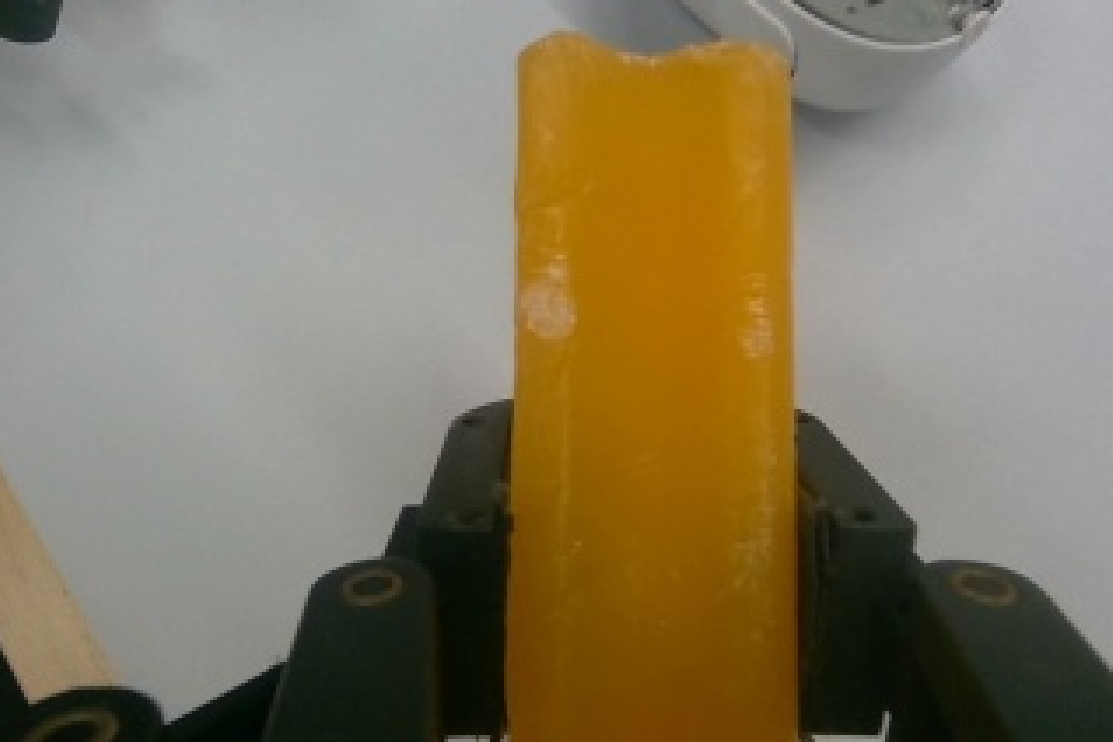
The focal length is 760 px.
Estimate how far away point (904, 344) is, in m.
0.231
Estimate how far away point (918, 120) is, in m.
0.254
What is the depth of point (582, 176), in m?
0.085
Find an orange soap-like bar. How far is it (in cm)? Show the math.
Pixel: (652, 656)
Opposite edges: (516, 437), (792, 437)
Size in pixels = 792 - 516 = 276 px
Real size: about 3.0 cm
Distance = focal length * real size / size in pixels = 760 * 3.0 / 276 = 8.3 cm
